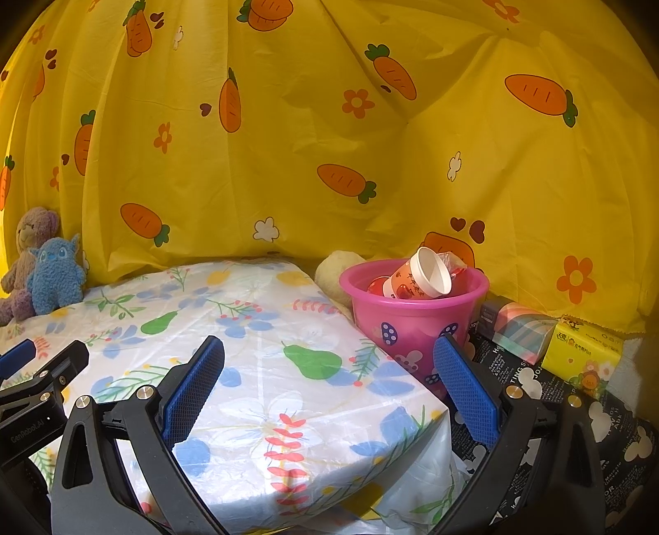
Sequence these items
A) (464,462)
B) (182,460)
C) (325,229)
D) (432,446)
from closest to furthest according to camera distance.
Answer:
(182,460), (432,446), (464,462), (325,229)

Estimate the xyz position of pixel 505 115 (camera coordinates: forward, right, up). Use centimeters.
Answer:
(33.2, 34.4, 29.9)

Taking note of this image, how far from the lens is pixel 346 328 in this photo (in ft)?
1.245

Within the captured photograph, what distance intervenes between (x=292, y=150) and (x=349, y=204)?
21.7cm

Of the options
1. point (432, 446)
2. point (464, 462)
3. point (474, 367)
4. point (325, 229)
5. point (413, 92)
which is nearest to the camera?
point (474, 367)

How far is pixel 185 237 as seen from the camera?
22.70 inches

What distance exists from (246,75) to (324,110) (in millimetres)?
230

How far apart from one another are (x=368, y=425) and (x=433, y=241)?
0.476m

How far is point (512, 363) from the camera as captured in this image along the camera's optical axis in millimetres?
342

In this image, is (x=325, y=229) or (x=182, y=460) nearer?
(x=182, y=460)

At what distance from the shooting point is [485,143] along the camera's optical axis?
1.311ft

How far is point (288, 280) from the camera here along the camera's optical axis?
53.8 cm

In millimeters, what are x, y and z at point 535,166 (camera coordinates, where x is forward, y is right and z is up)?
(318, 377, 187)

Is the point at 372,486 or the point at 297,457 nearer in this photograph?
the point at 297,457

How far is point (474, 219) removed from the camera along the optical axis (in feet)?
1.571

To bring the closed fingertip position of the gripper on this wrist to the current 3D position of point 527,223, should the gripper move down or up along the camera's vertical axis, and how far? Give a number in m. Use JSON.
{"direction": "up", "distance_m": 0.124}

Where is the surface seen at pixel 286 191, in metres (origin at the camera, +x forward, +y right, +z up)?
(0.612, -0.102, 0.196)

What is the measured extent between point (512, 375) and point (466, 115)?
1.739 ft

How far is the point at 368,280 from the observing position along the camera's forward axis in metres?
0.471

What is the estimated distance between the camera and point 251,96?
0.508m

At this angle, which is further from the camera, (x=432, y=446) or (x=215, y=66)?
(x=215, y=66)

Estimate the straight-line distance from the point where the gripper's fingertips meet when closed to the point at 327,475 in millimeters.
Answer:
140

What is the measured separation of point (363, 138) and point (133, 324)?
2.267 feet

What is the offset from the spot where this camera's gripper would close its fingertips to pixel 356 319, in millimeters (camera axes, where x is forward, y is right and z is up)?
(254, 44, -40)

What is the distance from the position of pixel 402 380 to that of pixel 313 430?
0.121 m

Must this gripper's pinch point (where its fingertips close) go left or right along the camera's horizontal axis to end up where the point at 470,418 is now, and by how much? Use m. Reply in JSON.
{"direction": "right", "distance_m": 0.049}

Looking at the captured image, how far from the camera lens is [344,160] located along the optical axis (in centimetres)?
63.6
